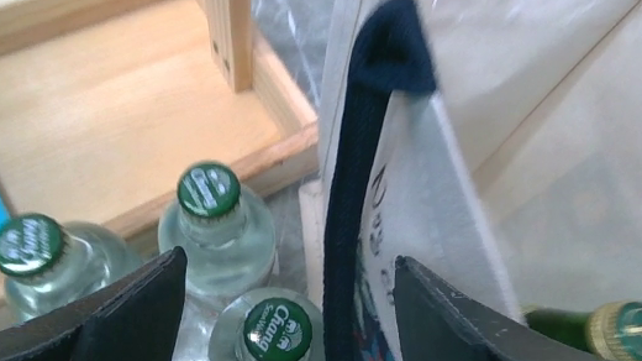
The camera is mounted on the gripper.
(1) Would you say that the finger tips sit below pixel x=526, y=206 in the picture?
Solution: yes
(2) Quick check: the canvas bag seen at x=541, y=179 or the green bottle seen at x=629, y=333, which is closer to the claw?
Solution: green bottle
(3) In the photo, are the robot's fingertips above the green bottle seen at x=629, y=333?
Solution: yes
